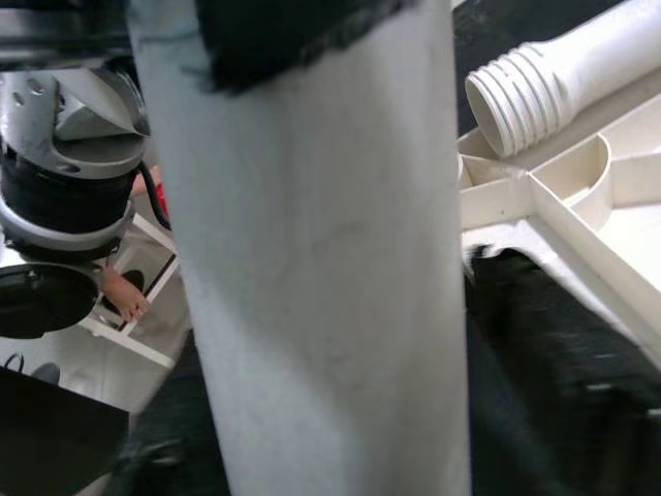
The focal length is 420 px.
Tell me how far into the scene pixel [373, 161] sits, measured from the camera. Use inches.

2.2 inches.

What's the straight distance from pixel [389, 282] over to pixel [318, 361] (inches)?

0.6 inches.

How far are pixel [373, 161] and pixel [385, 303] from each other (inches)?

0.8 inches.

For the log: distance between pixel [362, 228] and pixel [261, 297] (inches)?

0.7 inches.

